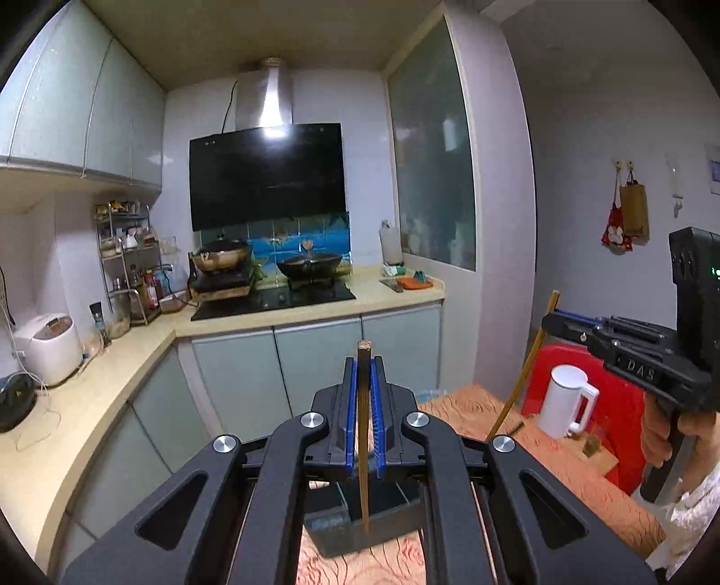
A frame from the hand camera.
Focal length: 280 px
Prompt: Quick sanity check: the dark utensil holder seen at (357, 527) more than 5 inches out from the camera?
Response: Yes.

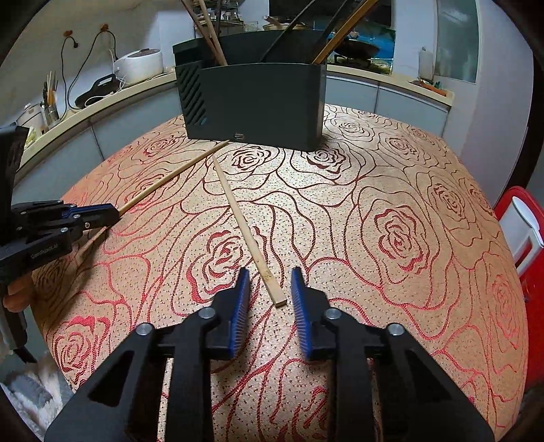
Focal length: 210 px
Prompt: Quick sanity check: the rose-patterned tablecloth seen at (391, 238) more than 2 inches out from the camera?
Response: Yes.

